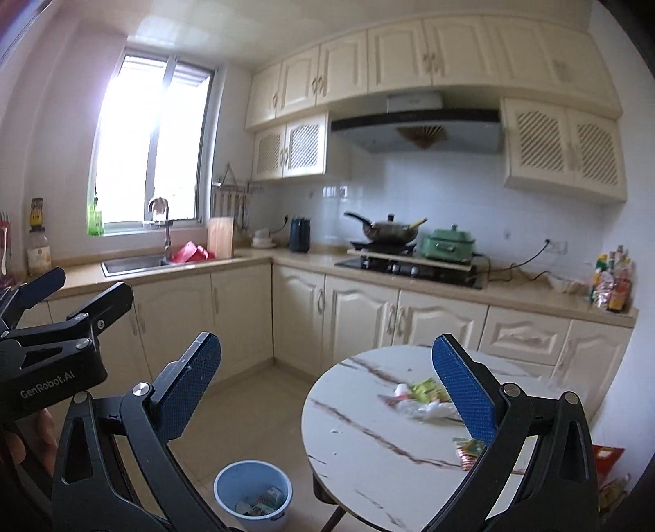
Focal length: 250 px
### From this vantage point, how far off is the point at x=523, y=363 (centimetres)?
approximately 76.0 cm

### What's the distance to the round white marble table at x=369, y=434 from the camera position (centimetres)?
approximately 34.3 cm

### What is the depth value of the sink at x=135, y=262 (centimetres)?
approximately 119.3 cm

### What is the depth value of the orange wrapper at x=469, y=448 (centimetres)?
approximately 27.3 cm

### nearer the camera? the green-yellow wrapper at x=426, y=388 or the wok at x=389, y=231
the green-yellow wrapper

